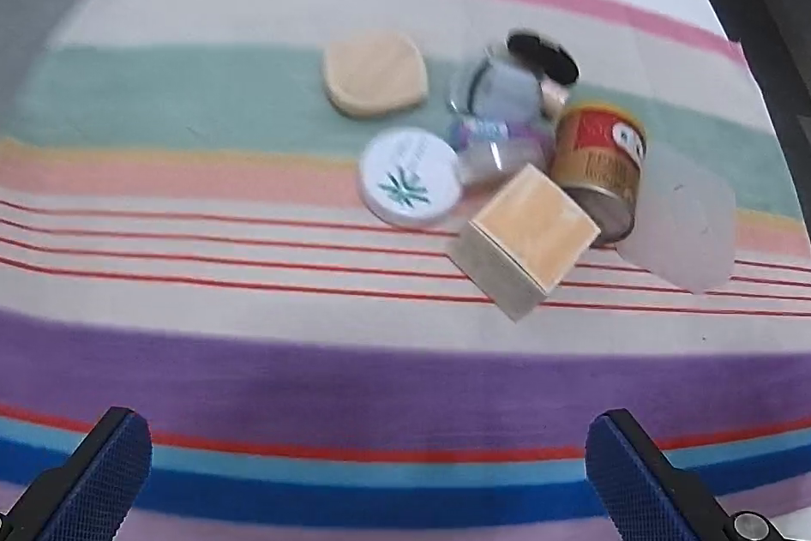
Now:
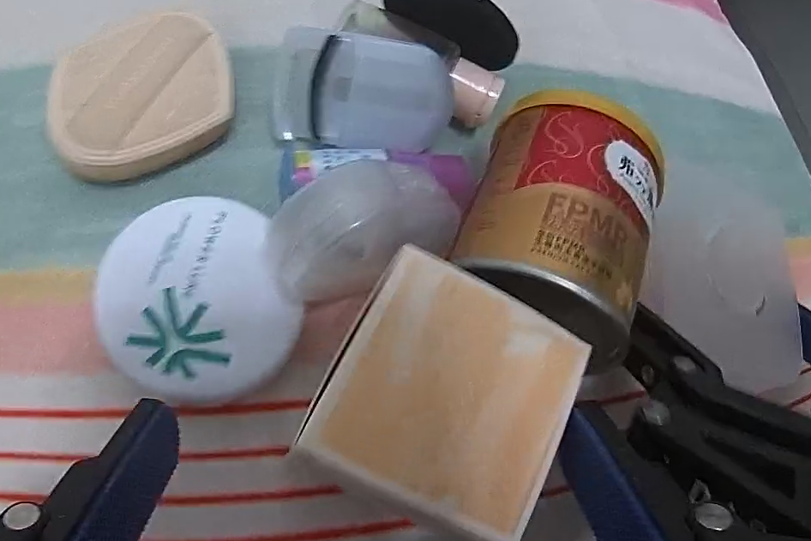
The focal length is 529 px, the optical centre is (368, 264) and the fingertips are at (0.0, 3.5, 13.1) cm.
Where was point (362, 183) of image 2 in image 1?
[496, 138]
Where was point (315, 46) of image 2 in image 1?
[476, 65]
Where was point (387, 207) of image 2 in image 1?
[508, 151]
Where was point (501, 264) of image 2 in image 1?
[569, 184]
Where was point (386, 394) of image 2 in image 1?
[509, 216]
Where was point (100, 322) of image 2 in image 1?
[365, 178]
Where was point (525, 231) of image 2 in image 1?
[579, 169]
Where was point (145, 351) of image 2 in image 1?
[388, 192]
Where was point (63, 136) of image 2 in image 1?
[339, 90]
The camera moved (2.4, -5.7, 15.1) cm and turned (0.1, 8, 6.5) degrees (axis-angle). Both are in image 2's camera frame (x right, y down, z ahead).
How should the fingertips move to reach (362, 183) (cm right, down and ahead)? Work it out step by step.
Match in image 1: (496, 138)
Lens distortion: too large to triangulate
Depth ~ 13.7 cm
Right of the camera = (x - centre x) * depth / focal length = (362 - 368) * 13.7 / 529 = -0.2 cm
Down from the camera = (y - centre y) * depth / focal length = (183 - 264) * 13.7 / 529 = -2.1 cm
Offset = (right, down, depth) - fingertips = (-0.2, -2.1, 13.7) - (0.0, 3.5, 13.1) = (-0.2, -5.6, 0.6) cm
Between the fingers? no
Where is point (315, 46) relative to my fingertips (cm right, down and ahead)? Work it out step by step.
Match in image 1: (476, 65)
Lens distortion: too large to triangulate
Depth ~ 15.4 cm
Right of the camera ~ -1.6 cm
Down from the camera ~ -6.8 cm
Offset = (right, down, depth) - fingertips = (-1.6, -6.8, 15.4) - (0.0, 3.5, 13.1) = (-1.6, -10.3, 2.3) cm
Between the fingers? no
